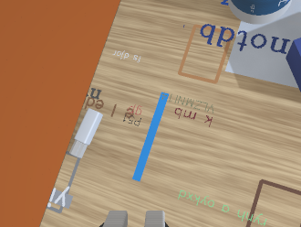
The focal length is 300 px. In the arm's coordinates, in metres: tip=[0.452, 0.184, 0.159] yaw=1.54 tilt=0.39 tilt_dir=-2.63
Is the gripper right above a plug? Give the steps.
Plug: at (86, 132)
Where the gripper would land: (183, 206)
Error right in the image ≈ -0.095 m
Error up in the image ≈ 0.070 m
Image right, in the arm's axes = (cos(yaw), sin(yaw)) = (cos(1.54), sin(1.54)) = (0.031, 1.000)
Image up, in the arm's axes = (-sin(yaw), cos(yaw)) = (-1.000, 0.031)
Move = error right · image right + error up · image up = -0.095 · (0.031, 1.000) + 0.070 · (-1.000, 0.031) = (-0.073, -0.093) m
New position = tip + move = (0.452, 0.184) + (-0.073, -0.093) = (0.379, 0.091) m
Length of the move = √((-0.073)² + (-0.093)²) = 0.118 m
Lined up (within 0.02 m)? 0.118 ≥ 0.02, so no
